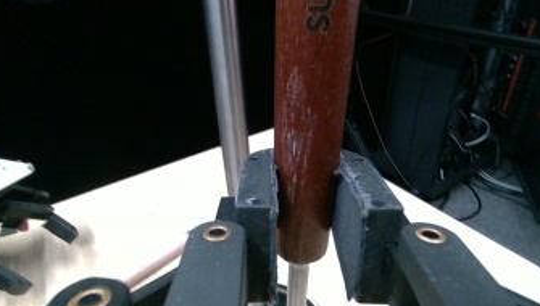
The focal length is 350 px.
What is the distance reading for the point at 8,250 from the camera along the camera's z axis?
45.9cm

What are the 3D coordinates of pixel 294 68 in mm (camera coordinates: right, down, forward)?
(5, -19, 78)

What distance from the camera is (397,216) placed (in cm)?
7.2

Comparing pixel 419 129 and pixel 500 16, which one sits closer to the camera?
pixel 419 129

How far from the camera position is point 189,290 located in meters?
0.055

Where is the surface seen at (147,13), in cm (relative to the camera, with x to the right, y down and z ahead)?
(-36.8, -41.9, 104.5)

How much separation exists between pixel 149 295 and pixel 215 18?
0.151 m

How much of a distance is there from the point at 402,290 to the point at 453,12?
4.309 ft

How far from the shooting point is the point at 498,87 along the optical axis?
1.587 meters

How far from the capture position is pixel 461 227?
470 millimetres

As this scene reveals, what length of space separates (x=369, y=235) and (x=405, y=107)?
1.445 metres

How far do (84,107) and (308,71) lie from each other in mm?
1148

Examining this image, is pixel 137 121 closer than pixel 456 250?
No

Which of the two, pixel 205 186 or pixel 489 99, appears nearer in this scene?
pixel 205 186

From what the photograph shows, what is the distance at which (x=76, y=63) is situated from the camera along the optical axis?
100.1 centimetres

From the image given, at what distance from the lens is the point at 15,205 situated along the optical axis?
1.308 ft

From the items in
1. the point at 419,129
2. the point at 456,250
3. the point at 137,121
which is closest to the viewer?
the point at 456,250

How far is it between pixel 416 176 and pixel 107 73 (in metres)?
1.251

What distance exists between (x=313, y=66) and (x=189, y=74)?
3.901ft

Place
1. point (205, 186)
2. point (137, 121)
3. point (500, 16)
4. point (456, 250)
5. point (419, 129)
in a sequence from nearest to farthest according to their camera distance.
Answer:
1. point (456, 250)
2. point (205, 186)
3. point (137, 121)
4. point (419, 129)
5. point (500, 16)

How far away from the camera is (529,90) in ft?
5.145

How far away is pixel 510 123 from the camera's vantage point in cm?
165.3

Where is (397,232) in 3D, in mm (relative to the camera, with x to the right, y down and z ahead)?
(26, 16, 72)
